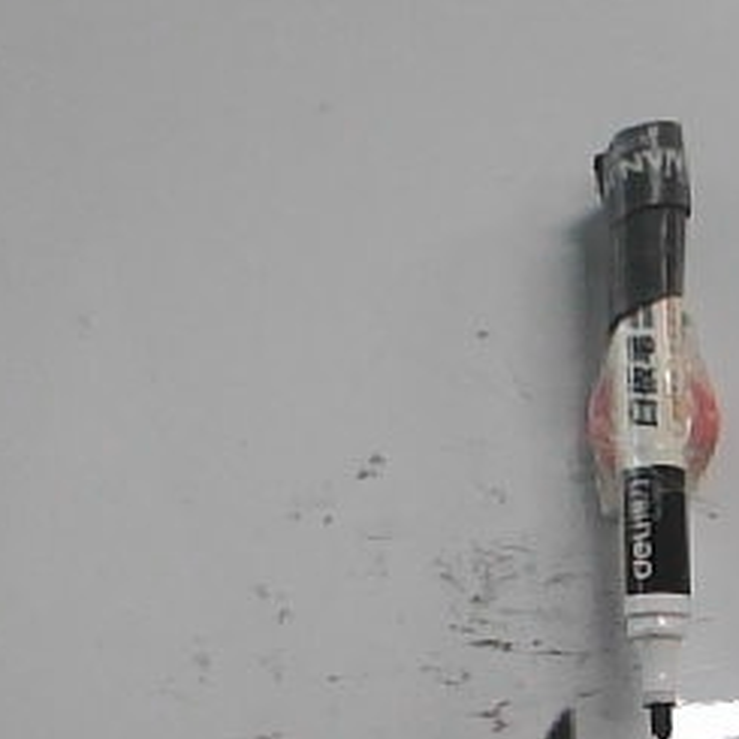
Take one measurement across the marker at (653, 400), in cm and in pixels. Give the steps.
Actual size ≈ 13.5 cm
Endpoints: (653, 122), (653, 737)
Apparent size = 737 - 122 = 615 px
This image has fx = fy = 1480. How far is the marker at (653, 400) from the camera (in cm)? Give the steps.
Depth = focal length · actual size / apparent size = 1480 · 13.5 / 615 = 32.5 cm
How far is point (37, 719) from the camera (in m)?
0.335
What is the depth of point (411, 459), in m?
0.346
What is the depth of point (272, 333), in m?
0.351
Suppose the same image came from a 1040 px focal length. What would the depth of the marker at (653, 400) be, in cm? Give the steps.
Depth = focal length · actual size / apparent size = 1040 · 13.5 / 615 = 22.8 cm
